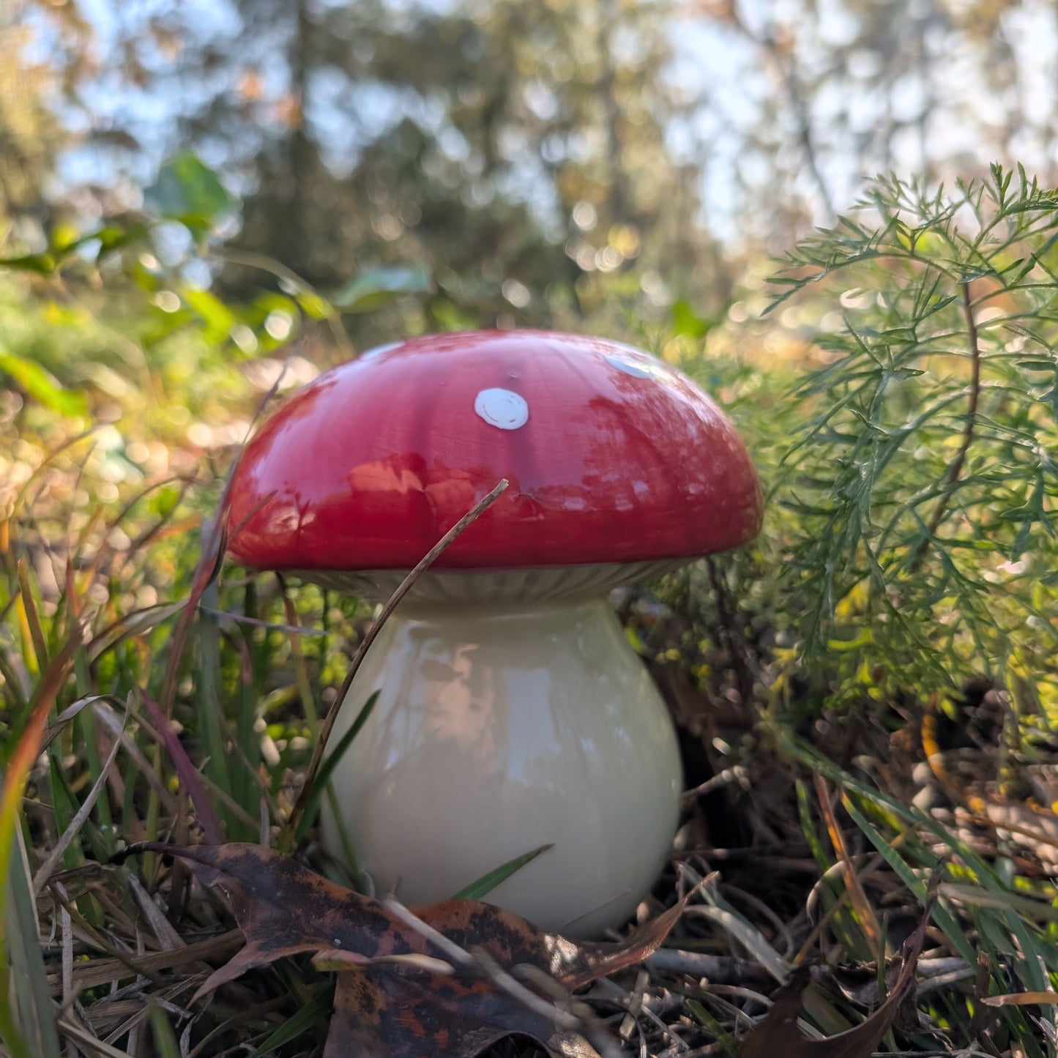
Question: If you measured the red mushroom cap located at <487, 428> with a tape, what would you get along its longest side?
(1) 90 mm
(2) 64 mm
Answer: (1)

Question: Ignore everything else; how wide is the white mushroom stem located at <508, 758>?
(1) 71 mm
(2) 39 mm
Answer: (1)

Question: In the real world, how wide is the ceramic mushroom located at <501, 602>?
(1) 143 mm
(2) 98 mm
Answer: (2)

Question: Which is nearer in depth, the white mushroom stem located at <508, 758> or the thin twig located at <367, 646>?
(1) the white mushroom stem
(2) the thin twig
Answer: (2)

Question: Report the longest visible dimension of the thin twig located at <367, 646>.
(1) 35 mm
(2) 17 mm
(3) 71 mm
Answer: (3)

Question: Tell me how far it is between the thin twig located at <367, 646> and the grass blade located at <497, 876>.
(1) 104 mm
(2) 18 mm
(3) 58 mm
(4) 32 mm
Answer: (3)

